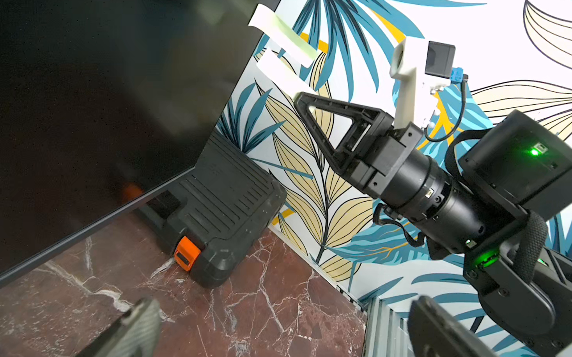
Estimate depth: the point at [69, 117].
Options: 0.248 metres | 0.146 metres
0.146 metres
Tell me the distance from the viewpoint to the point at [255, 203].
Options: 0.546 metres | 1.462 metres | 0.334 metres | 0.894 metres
0.546 metres
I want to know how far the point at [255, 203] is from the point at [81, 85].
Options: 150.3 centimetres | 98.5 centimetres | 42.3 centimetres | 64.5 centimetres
42.3 centimetres
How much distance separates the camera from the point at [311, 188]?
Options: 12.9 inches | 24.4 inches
24.4 inches
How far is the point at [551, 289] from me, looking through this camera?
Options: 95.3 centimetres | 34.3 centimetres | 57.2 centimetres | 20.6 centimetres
20.6 centimetres
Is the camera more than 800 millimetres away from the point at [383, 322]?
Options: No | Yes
No
